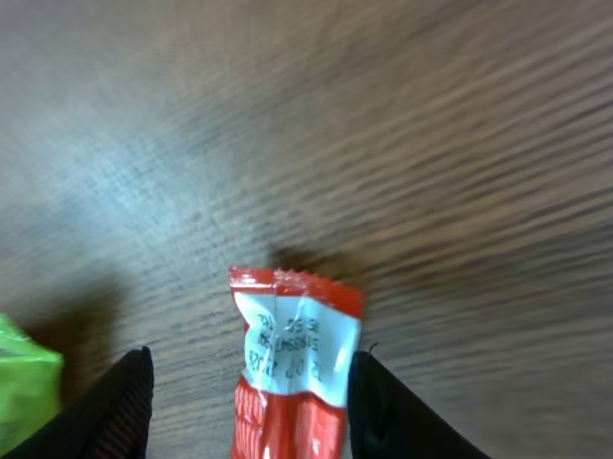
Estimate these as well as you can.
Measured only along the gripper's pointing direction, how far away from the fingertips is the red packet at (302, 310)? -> 1.5 cm more.
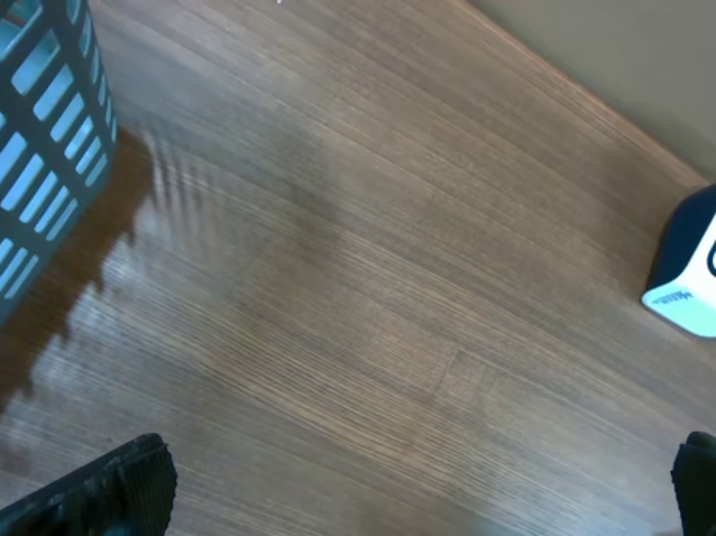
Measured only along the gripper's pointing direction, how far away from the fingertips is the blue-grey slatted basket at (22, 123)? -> 13.8 cm more.
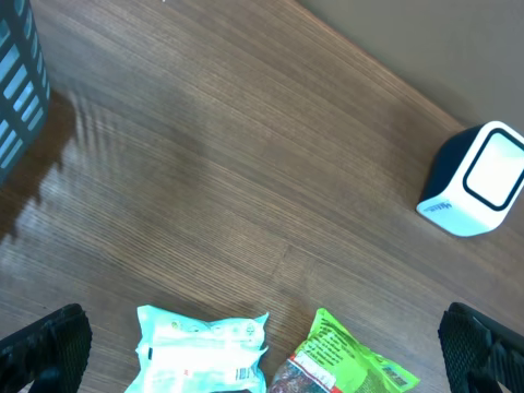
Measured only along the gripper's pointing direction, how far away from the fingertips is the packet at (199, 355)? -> 14.8 cm more.
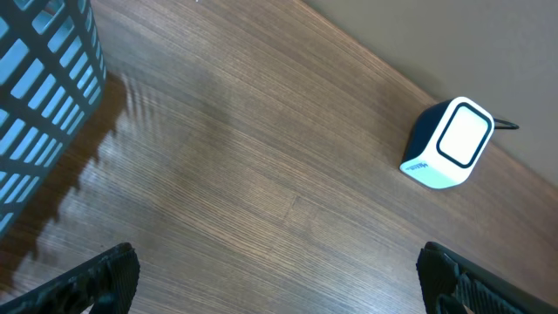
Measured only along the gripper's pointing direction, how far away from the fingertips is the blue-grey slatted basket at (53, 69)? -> 13.8 cm more.
